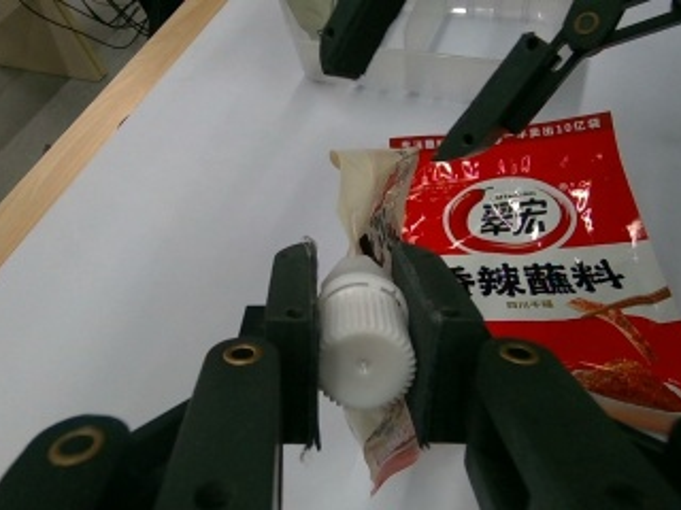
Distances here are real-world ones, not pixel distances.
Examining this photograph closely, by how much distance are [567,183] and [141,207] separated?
13.03 inches

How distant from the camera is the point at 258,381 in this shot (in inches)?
2.59

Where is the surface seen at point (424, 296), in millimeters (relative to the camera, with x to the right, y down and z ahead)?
(15, 7, 85)

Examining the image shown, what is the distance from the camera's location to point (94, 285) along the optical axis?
13.57 inches

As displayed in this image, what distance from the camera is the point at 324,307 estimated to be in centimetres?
9.3

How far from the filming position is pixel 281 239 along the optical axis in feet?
1.139

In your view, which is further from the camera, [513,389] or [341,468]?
[341,468]

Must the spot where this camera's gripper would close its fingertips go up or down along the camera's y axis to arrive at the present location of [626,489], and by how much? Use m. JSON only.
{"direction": "down", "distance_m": 0.017}

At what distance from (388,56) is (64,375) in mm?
349

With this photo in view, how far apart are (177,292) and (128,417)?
92mm

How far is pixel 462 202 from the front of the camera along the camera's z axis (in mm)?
341

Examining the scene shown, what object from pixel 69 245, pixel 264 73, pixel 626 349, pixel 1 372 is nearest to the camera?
pixel 626 349

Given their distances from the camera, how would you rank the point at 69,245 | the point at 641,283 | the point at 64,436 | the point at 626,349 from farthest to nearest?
1. the point at 69,245
2. the point at 641,283
3. the point at 626,349
4. the point at 64,436

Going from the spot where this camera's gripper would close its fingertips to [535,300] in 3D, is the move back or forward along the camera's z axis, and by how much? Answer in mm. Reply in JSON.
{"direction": "forward", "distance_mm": 172}

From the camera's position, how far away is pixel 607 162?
334mm

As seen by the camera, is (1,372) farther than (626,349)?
Yes

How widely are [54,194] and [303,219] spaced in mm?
266

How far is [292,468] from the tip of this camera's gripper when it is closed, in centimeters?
18.9

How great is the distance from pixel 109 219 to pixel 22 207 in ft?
0.416

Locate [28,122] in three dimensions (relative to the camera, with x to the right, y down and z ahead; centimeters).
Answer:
(-105.0, -44.9, 147.3)

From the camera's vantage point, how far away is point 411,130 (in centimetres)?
39.1

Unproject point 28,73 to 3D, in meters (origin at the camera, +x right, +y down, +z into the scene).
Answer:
(-1.163, -0.680, 1.630)

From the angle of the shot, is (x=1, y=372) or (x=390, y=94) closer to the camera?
(x=1, y=372)

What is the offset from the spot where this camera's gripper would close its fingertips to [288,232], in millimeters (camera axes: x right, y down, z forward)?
(-41, -24, 236)

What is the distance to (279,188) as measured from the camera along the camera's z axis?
0.375 metres

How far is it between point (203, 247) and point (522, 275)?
0.748ft

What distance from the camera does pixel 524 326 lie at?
27.3cm
